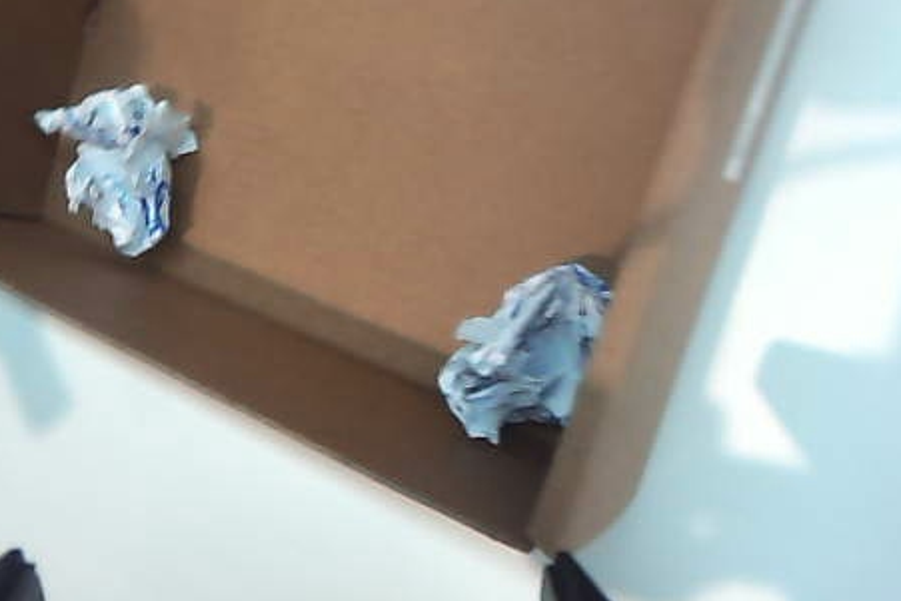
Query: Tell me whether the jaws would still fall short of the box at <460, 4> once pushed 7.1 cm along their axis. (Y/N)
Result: Y
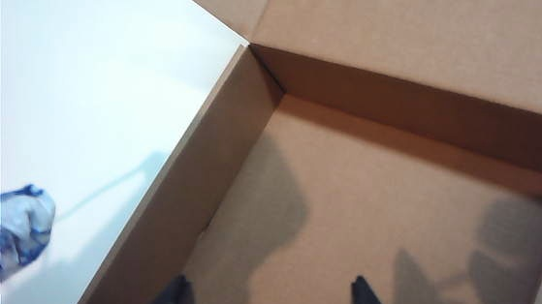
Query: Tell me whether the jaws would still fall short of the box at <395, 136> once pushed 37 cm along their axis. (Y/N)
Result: N
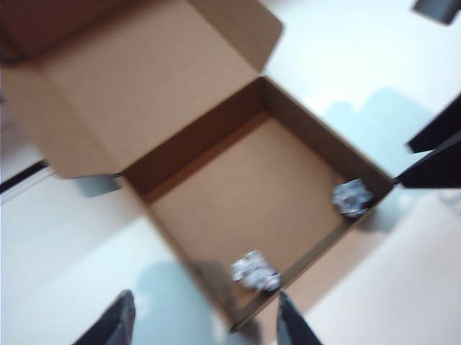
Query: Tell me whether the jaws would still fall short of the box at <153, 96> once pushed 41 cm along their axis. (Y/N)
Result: N
